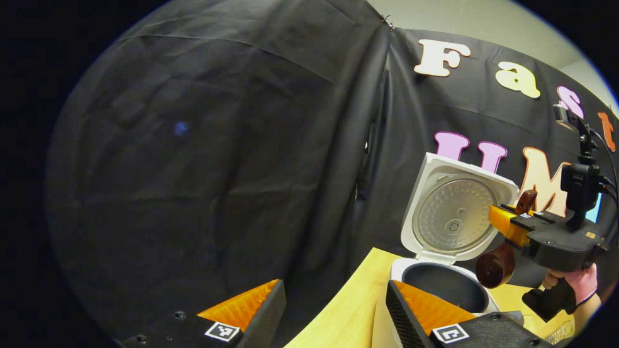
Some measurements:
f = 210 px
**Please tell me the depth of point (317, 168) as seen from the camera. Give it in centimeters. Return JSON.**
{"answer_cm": 59.9}

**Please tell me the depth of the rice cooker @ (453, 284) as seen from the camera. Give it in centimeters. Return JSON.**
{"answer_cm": 28.7}

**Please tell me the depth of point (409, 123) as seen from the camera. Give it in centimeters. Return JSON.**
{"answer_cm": 75.1}

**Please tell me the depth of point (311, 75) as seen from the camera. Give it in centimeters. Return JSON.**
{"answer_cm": 48.6}

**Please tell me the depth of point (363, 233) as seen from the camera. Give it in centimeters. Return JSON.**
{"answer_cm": 80.5}

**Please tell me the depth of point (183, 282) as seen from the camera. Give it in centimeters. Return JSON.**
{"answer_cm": 31.4}

